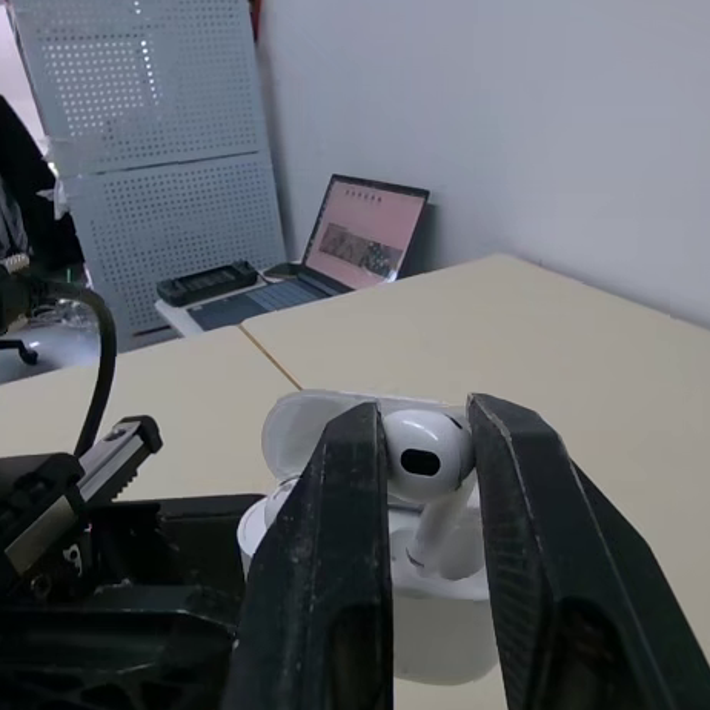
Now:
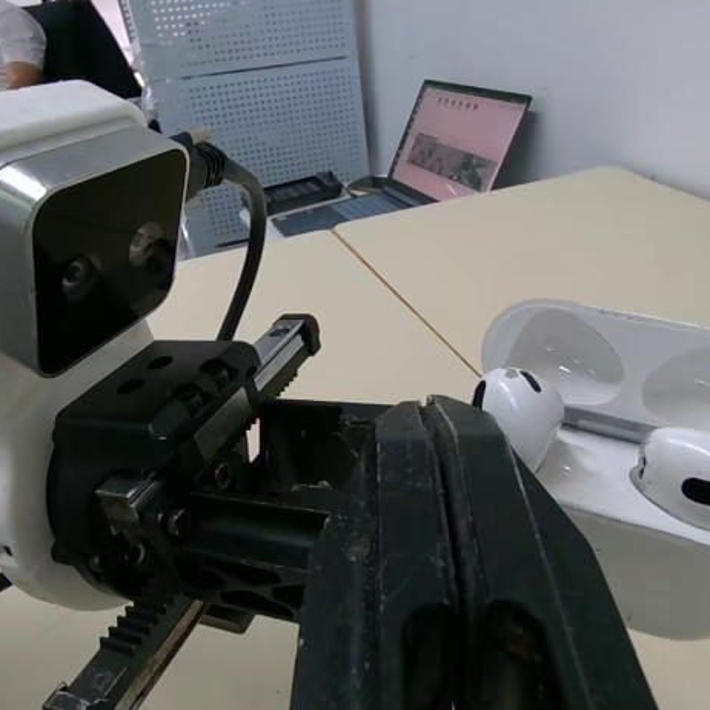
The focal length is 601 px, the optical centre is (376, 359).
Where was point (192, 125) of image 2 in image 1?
[106, 217]
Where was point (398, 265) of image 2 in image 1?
[303, 358]
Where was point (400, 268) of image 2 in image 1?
[305, 361]
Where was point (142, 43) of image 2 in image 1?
[53, 141]
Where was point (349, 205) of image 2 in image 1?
[264, 292]
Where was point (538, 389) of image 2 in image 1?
hidden
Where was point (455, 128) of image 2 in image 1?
[361, 219]
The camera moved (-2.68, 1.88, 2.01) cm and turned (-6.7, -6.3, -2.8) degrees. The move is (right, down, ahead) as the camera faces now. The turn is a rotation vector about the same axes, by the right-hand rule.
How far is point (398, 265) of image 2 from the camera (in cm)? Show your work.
Match in image 1: (303, 358)
Lens distortion: small
Corrected for the turn = (303, 358) rotated by (6.7, 6.3, 2.8) degrees = (371, 286)
Disparity in x = 371 - 398 = -27 px
Pixels from centre = 371 - 376 = -5 px
Depth = (focal length * move right - pixels from centre * move ahead) / disparity = (601 * (-2.68) - (-5) * 2.01) / (-27) = (-1610.68 - (-10.05)) / (-27) = -1600.63 / (-27) = 59.3 cm
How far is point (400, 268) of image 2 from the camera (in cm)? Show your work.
Match in image 1: (305, 361)
Lens distortion: small
Corrected for the turn = (305, 361) rotated by (6.7, 6.3, 2.8) degrees = (373, 289)
Disparity in x = 373 - 400 = -27 px
Pixels from centre = 373 - 376 = -3 px
Depth = (focal length * move right - pixels from centre * move ahead) / disparity = (601 * (-2.68) - (-3) * 2.01) / (-27) = (-1610.68 - (-6.03)) / (-27) = -1604.65 / (-27) = 59.4 cm
